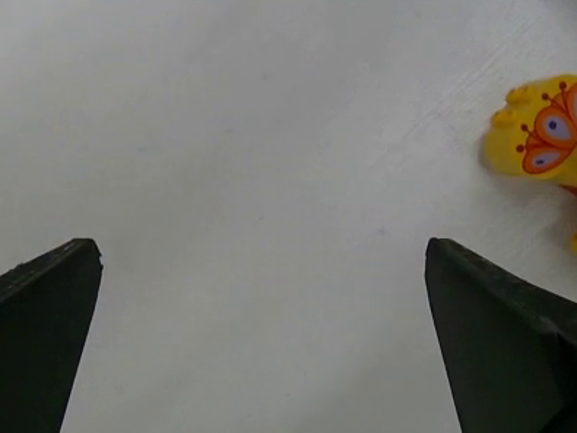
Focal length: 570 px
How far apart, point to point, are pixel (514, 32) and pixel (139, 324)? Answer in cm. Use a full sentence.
From pixel (514, 32) to pixel (139, 324) it is 31.3 cm.

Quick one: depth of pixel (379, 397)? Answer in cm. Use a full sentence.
Pixel (379, 397) has a depth from the camera of 36.4 cm.

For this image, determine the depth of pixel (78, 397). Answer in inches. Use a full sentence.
The depth of pixel (78, 397) is 15.5 in.

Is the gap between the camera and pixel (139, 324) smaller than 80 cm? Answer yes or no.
yes

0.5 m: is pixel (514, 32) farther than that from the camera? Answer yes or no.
no

